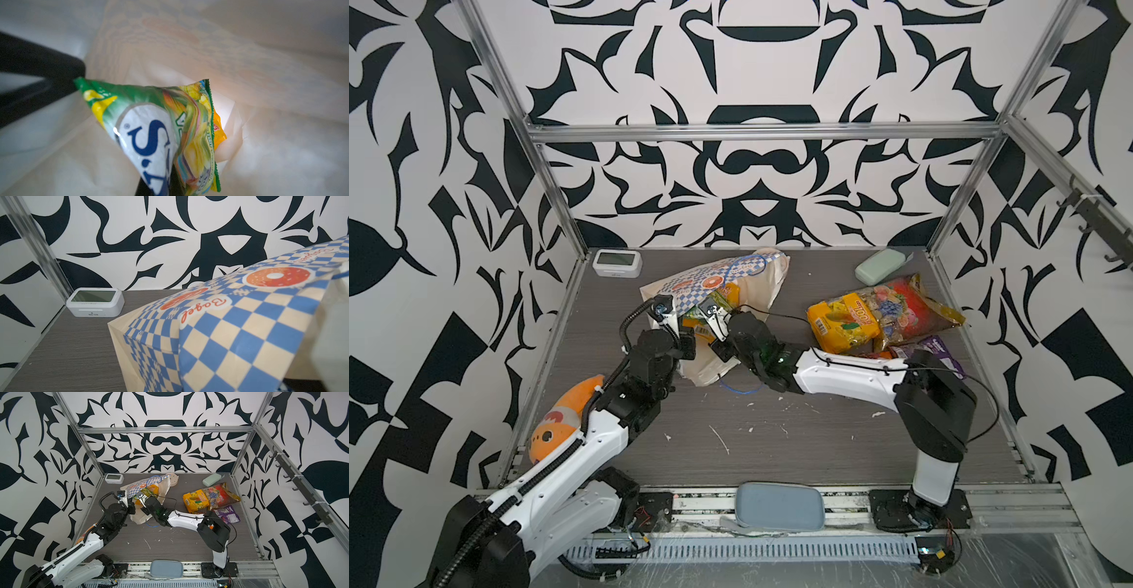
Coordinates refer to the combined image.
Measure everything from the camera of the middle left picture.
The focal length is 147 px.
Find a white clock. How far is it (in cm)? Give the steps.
Pixel: (94, 302)
Edges: (94, 317), (95, 287)
Size in pixels = √((95 − 94)² + (317 − 287)²) = 30 px
True size ≈ 8.5 cm
Distance from the camera = focal length × true size ÷ size in pixels = 147 × 8.5 ÷ 30 = 41.6 cm
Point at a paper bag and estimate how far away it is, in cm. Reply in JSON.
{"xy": [227, 337], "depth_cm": 6.3}
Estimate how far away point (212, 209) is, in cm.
44.4
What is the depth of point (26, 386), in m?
0.29
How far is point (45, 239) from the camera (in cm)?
43.8
